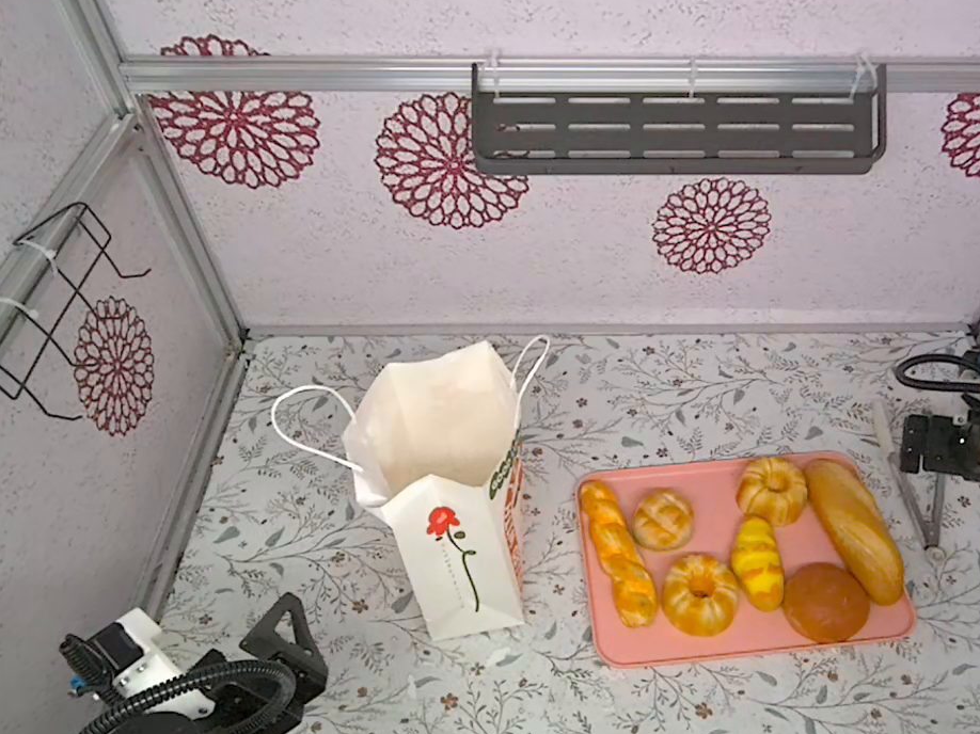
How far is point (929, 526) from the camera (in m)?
1.007
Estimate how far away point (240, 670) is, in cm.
55.1
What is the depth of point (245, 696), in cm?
55.3
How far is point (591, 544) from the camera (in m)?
0.995
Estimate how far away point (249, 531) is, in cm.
102.2
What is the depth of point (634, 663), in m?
0.907
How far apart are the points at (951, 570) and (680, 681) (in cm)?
37.5
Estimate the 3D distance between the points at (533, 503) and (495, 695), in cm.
25.6
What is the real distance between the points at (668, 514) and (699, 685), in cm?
20.2
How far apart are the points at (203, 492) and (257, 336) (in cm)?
29.4
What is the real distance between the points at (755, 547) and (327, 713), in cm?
52.4
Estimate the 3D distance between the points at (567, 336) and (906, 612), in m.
0.615
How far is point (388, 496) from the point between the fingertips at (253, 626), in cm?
15.8
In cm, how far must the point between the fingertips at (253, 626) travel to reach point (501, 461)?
25.4
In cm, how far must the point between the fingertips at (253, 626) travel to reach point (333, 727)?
26.6
